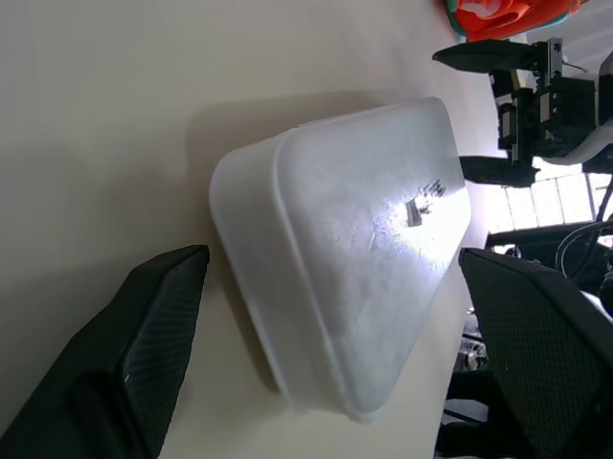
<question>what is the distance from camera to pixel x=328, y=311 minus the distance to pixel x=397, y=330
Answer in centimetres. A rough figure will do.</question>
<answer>approx. -3 centimetres</answer>
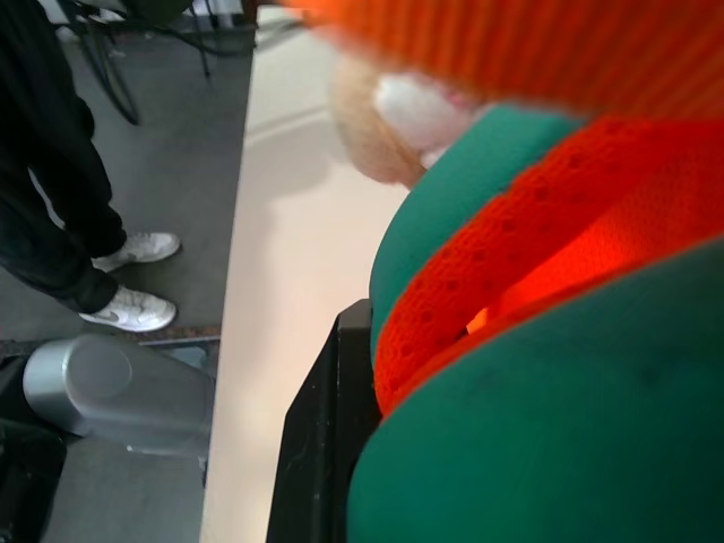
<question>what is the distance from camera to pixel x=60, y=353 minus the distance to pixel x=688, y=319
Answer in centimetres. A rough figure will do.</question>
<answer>approx. 31 centimetres</answer>
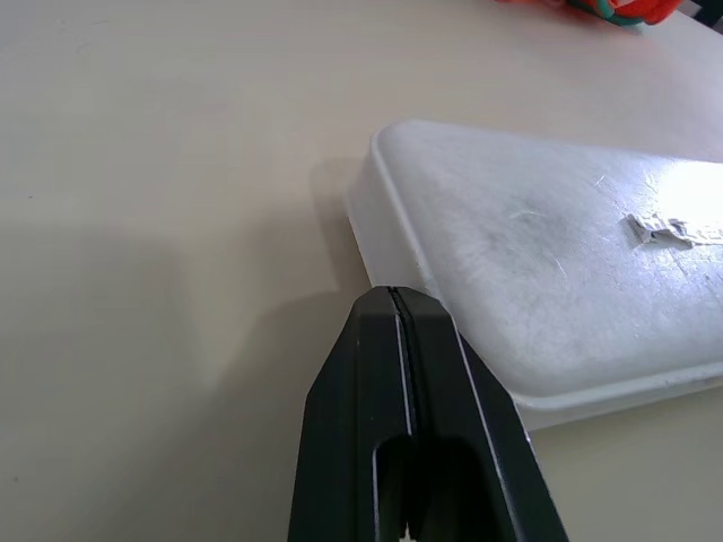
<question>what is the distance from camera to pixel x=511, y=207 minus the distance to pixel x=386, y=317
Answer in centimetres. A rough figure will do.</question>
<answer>approx. 4 centimetres</answer>
